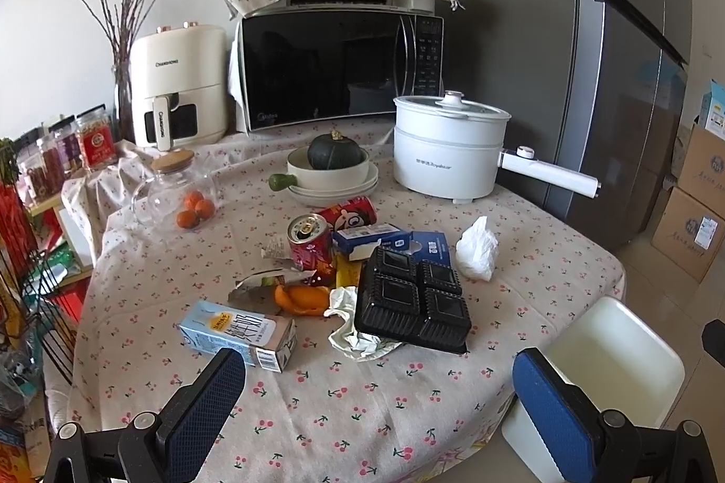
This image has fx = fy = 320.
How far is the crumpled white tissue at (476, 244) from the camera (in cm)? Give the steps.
Real size ≈ 7.9 cm
Opposite edges: (476, 219), (476, 280)
Apparent size = 280 - 219 = 61 px
Depth = focal length × real size / apparent size = 320 × 7.9 / 61 = 41.4 cm
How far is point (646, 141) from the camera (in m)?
0.709
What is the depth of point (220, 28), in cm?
50.9
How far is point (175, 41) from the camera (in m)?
0.447
